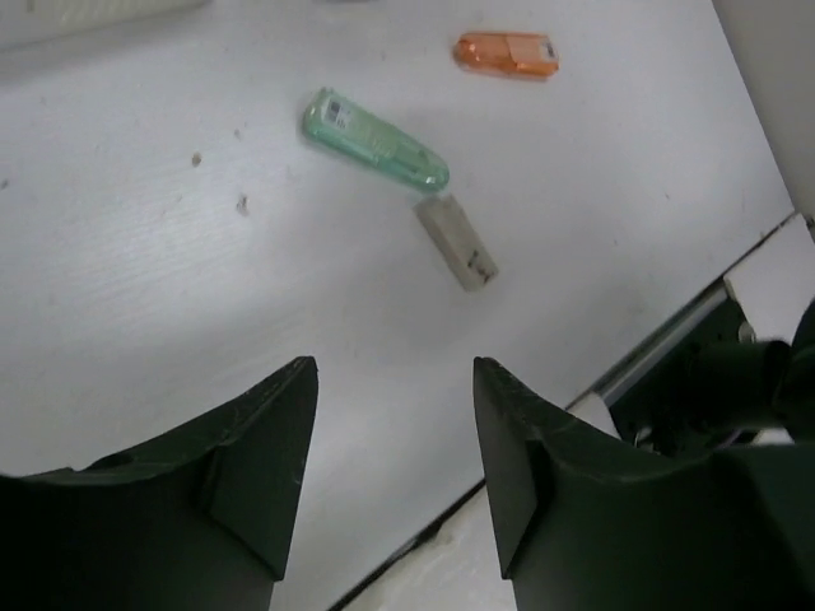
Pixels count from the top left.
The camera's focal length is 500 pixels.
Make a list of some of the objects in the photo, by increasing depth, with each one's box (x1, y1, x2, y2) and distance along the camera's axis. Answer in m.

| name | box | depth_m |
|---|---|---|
| green plastic bottle | [303, 88, 450, 192] | 0.247 |
| gray eraser | [415, 196, 498, 291] | 0.277 |
| orange plastic object | [453, 32, 559, 79] | 0.323 |

